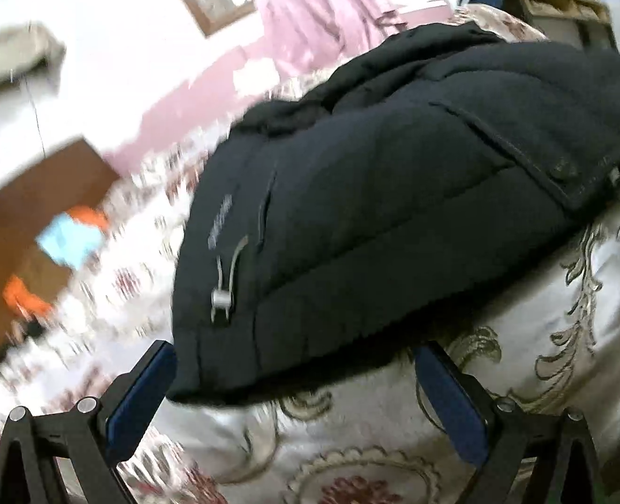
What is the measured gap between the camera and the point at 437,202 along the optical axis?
0.126 meters

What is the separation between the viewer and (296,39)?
108.9cm

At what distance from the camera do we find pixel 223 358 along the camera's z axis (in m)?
0.144

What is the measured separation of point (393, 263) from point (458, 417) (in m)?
0.073

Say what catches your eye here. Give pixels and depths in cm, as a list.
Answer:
- drawcord toggle (220, 298): 16.3 cm
- large black padded jacket (394, 216): 13.4 cm
- floral cover (347, 474): 10.7 cm

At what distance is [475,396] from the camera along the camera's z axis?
0.070 meters

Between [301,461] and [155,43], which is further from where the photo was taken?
[155,43]

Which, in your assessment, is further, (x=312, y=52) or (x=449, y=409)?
(x=312, y=52)

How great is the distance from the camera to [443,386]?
0.084 meters

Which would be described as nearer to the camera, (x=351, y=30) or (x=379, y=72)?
(x=379, y=72)

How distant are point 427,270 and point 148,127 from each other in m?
1.669

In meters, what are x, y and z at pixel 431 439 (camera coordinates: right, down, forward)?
(0.058, 0.086, 0.105)

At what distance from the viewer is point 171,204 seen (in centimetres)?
32.9

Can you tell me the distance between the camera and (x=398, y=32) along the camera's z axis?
1059 mm

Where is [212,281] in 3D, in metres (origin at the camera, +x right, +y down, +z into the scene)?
(-0.064, 0.020, 0.182)

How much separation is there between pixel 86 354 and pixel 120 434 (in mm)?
237

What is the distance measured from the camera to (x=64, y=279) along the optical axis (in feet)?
2.145

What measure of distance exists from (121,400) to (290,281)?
10.2cm
